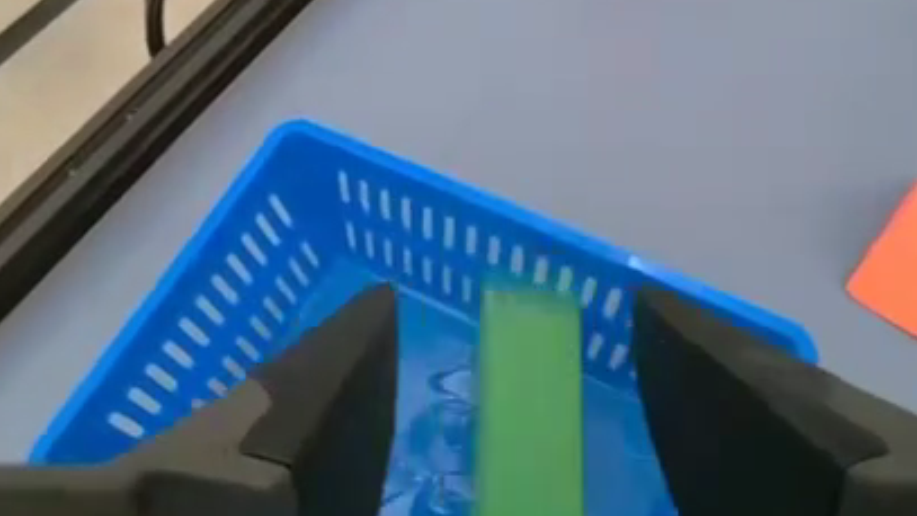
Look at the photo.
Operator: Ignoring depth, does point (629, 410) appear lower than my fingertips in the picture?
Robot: Yes.
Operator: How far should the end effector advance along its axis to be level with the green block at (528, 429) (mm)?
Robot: The green block at (528, 429): 59 millimetres.
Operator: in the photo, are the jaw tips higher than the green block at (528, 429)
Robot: Yes.
